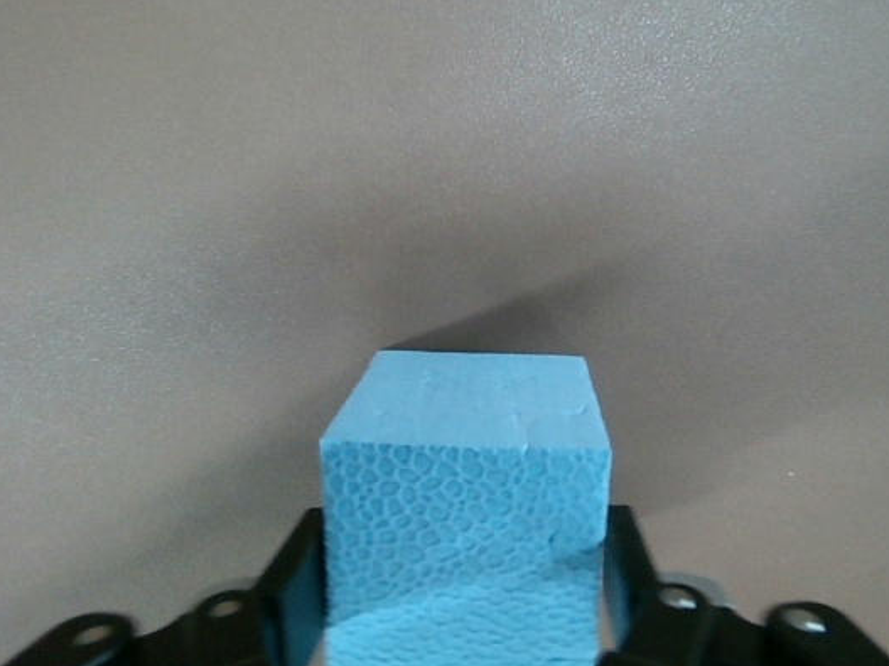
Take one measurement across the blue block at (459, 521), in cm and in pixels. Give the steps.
Actual size ≈ 5.6 cm
Edge pixels: (325, 518), (604, 526)
Size in pixels = √((604 - 325)² + (526 - 518)²) = 279 px
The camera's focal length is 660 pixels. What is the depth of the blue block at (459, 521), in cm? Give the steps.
Depth = focal length × actual size / size in pixels = 660 × 5.6 / 279 = 13.2 cm
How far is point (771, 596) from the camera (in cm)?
20.4
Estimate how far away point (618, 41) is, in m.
0.17
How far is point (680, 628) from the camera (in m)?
0.10
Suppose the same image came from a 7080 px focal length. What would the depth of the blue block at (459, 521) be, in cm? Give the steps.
Depth = focal length × actual size / size in pixels = 7080 × 5.6 / 279 = 142.1 cm
